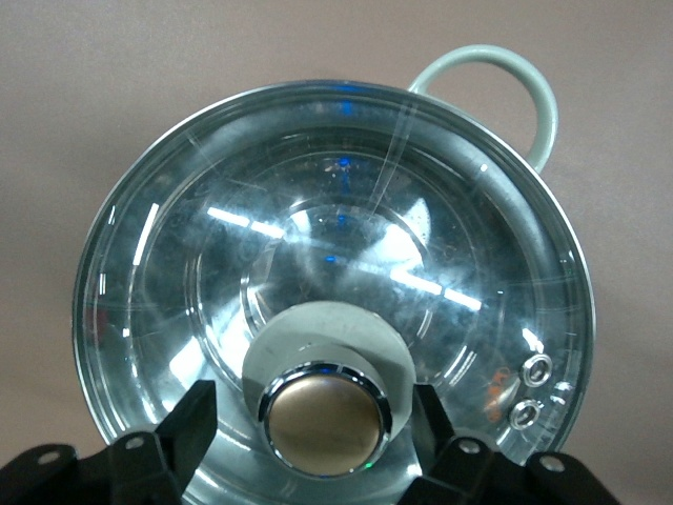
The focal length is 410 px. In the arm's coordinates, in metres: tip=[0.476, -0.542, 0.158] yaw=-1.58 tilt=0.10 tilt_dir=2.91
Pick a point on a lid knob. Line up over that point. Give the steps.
Lid knob: at (324, 418)
Going straight down, the gripper lands at: (314, 411)
Offset right in the image ~ 0.007 m
Offset up in the image ~ 0.015 m
Image right, in the arm's axes = (cos(yaw), sin(yaw)) = (cos(-1.58), sin(-1.58)) = (-0.009, -1.000)
Image up, in the arm's axes = (-sin(yaw), cos(yaw)) = (1.000, -0.009)
Move = offset right * image right + offset up * image up = 0.007 * (-0.009, -1.000) + 0.015 * (1.000, -0.009) = (0.015, -0.007) m
Target = tip + move = (0.476, -0.542) + (0.015, -0.007) = (0.491, -0.549) m
Length of the move = sqrt(0.015**2 + (-0.007)**2) = 0.017 m
Already lined up (within 0.02 m)? 0.017 < 0.02, so yes
